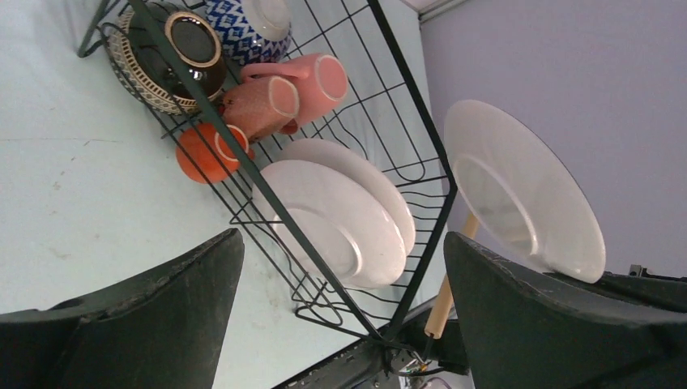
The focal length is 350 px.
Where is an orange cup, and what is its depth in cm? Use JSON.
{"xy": [192, 143], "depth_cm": 34.8}
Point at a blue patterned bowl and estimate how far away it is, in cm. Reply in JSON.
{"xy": [249, 22], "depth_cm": 40.3}
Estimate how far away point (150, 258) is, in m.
0.355
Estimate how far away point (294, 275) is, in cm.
48.8
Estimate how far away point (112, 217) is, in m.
0.334
